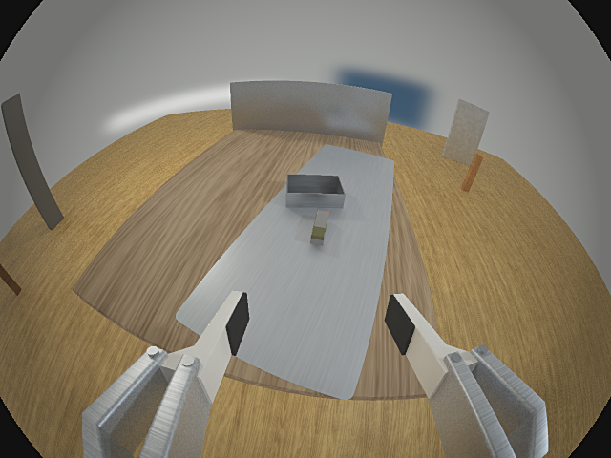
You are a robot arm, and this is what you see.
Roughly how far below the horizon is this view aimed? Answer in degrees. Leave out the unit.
42
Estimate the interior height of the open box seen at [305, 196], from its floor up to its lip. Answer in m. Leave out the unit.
0.027
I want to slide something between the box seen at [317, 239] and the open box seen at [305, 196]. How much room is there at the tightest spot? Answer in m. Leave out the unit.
0.030
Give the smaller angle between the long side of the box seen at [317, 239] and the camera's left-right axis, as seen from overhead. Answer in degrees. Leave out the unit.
79
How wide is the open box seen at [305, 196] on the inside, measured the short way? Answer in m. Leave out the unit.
0.067
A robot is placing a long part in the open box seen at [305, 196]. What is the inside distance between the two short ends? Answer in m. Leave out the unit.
0.099
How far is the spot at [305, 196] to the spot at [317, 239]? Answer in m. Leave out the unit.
0.094
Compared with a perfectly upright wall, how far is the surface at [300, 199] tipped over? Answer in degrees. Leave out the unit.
0
